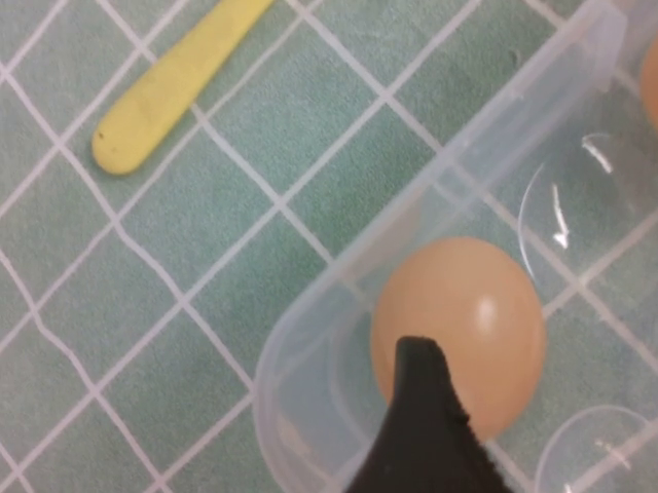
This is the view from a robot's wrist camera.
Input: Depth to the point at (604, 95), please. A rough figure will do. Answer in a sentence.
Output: The camera is 7 inches from the point at (604, 95).
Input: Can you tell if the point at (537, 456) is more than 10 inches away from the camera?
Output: no
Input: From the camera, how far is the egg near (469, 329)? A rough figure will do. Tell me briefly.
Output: Roughly 6 inches from the viewpoint.
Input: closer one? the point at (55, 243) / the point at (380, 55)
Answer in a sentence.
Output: I'd say the point at (380, 55).
